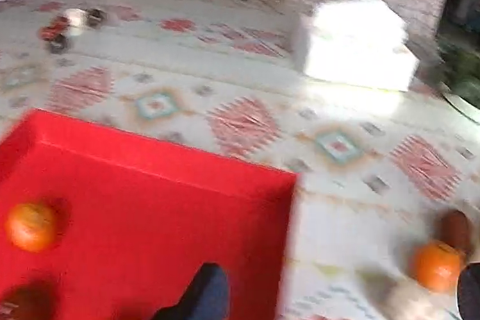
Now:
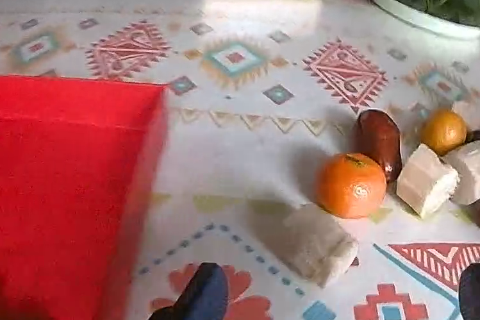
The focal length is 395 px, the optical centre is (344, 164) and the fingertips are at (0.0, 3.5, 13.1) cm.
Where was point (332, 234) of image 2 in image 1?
[423, 302]
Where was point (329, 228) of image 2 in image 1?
[426, 299]
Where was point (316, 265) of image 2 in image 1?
out of view
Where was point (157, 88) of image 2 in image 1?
[292, 176]
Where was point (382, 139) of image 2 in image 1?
[458, 232]
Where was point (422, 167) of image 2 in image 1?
out of view
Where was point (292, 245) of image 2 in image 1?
[393, 308]
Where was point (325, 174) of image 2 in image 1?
[418, 257]
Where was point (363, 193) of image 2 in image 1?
[445, 273]
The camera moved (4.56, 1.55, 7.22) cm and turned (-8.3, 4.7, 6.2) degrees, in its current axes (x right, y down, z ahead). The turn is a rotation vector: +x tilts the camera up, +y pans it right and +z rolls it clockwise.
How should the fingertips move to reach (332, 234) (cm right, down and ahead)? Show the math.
Same point in image 1: (423, 302)
Lens distortion: too large to triangulate
Depth ~ 17.2 cm
Right of the camera = (x - centre x) * depth / focal length = (332 - 344) * 17.2 / 395 = -0.5 cm
Down from the camera = (y - centre y) * depth / focal length = (234 - 164) * 17.2 / 395 = 3.0 cm
Offset = (right, down, depth) - fingertips = (-0.5, 3.0, 17.2) - (0.0, 3.5, 13.1) = (-0.5, -0.5, 4.1) cm
Between the fingers? no
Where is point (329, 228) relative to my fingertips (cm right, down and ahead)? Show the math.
Same point in image 1: (426, 299)
Lens distortion: too large to triangulate
Depth ~ 17.4 cm
Right of the camera = (x - centre x) * depth / focal length = (329 - 344) * 17.4 / 395 = -0.7 cm
Down from the camera = (y - centre y) * depth / focal length = (228 - 164) * 17.4 / 395 = 2.8 cm
Offset = (right, down, depth) - fingertips = (-0.7, 2.8, 17.4) - (0.0, 3.5, 13.1) = (-0.7, -0.7, 4.3) cm
Between the fingers? no
